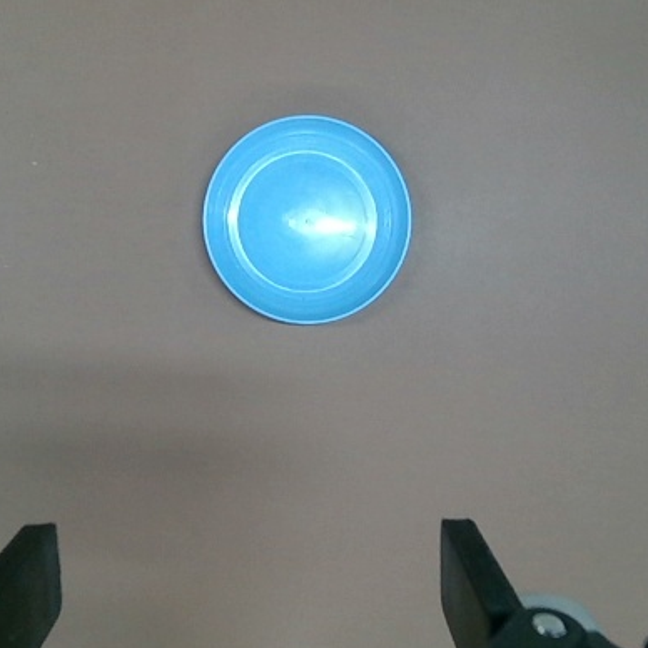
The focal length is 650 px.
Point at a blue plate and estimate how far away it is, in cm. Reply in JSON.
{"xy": [306, 206], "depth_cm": 63.1}
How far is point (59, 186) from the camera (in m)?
0.64
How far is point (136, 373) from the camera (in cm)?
63.9
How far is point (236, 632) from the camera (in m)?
0.65
